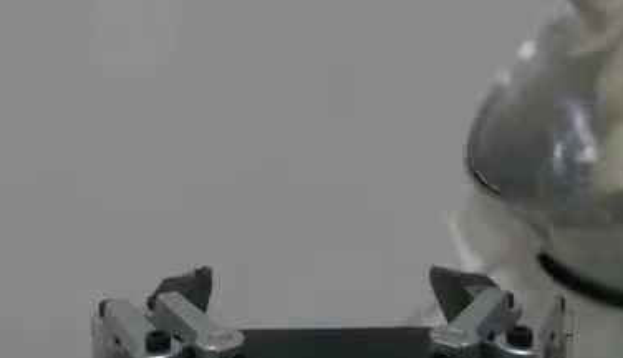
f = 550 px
Let me know whether the surface at (x=468, y=19) is farther from the camera than 11 in.
=> Yep.
How long would a straight line from the surface at (x=48, y=189) to the surface at (x=468, y=19) be? Reply in plain English.
=> About 20.3 in, straight-line.
what depth is the surface at (x=95, y=169) at
Reply in plain English.
=> Looks like 24.6 in.
Need depth of the surface at (x=133, y=24) from the camera. Reply in plain English.
=> Looks like 22.8 in.
How far is the surface at (x=55, y=211) away from the surface at (x=95, y=169)? Reply in plain English.
=> Estimated: 2.9 in.
What distance separates the surface at (x=260, y=27) from the camera? Reply in plain English.
=> Depth: 22.9 in.
What distance separates the surface at (x=48, y=189) from the camera? Reply in plain English.
=> It's about 24.9 in away.
Kindly provide the distance between the surface at (x=133, y=24) and the surface at (x=260, y=27). Reply in plain English.
=> roughly 5.5 in
